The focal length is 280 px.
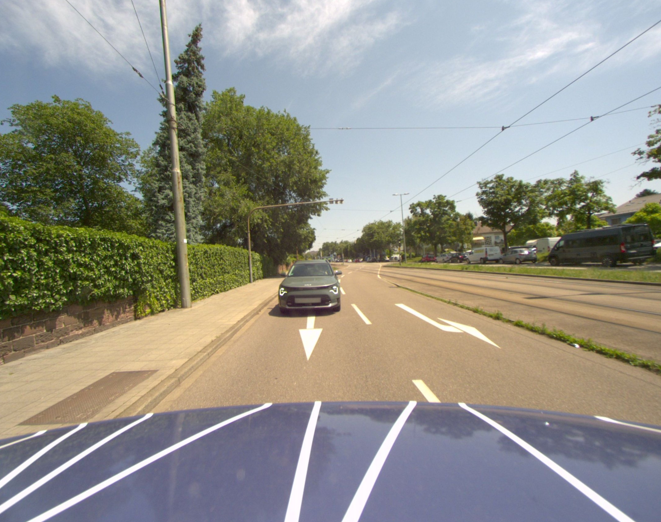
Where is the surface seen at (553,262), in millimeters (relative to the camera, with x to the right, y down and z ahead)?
(17702, 91, 23254)

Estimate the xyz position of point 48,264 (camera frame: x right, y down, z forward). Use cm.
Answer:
(-508, 7, 481)

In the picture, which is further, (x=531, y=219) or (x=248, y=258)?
(x=531, y=219)

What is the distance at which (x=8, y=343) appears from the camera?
14.2 ft

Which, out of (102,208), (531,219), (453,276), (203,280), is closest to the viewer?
(203,280)

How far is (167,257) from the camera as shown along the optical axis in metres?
9.02

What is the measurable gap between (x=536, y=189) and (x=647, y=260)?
47.2 ft

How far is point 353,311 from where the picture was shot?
9.81 meters

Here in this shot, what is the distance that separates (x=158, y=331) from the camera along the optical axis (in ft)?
22.2

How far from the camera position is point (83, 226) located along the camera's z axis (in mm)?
16741

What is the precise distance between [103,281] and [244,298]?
641cm

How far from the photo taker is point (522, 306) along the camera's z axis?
9170 mm

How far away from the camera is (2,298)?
4090 millimetres

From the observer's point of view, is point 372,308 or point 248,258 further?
point 248,258

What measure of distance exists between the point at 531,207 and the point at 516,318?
93.5 feet

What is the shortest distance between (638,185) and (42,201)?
1312 inches

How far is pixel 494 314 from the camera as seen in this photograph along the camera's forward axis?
26.9 ft

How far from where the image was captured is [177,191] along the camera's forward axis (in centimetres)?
913

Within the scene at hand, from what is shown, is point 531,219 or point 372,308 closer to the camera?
point 372,308

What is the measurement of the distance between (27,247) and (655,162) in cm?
2768

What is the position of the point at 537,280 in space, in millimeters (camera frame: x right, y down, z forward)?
(10392, 1016, 14672)

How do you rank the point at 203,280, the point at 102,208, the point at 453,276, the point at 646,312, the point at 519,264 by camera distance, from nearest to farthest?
the point at 646,312, the point at 203,280, the point at 102,208, the point at 453,276, the point at 519,264

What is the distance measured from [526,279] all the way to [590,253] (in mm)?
8787
